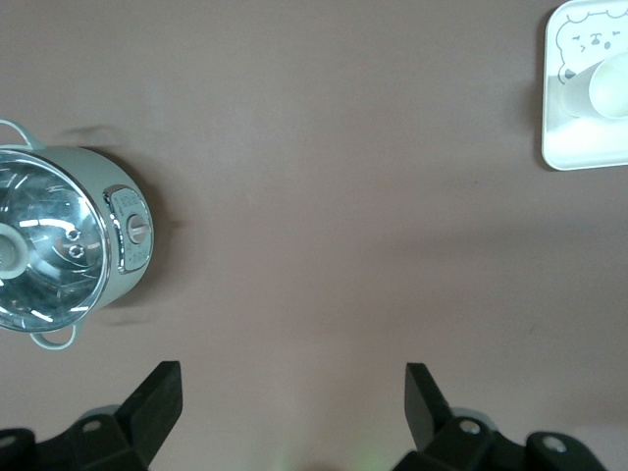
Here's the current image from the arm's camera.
Relative to the camera, point x=501, y=403 is deeper than the bear-side cup at pixel x=608, y=83 by 161mm.
Relative to the camera, point x=281, y=282 is deeper than point x=422, y=412 by 492mm.
Looking through the camera, point x=357, y=289 is about 611mm away.
From the viewpoint of this photo, point x=368, y=166 is 568mm away.
From where the picture was taken, point x=560, y=153 is about 540mm away.
From where the picture was taken, point x=311, y=67 is about 542mm away.
Between point x=368, y=166 and point x=281, y=282, the distance is 229mm.
